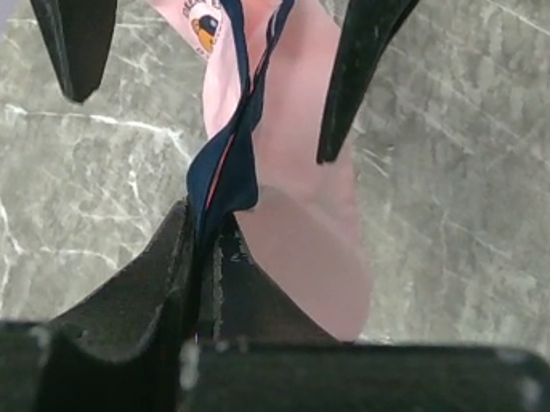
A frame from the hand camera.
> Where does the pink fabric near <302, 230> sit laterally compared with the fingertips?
Something like 0.026 meters to the right.
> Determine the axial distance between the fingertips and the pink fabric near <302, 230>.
It's 0.018 meters.
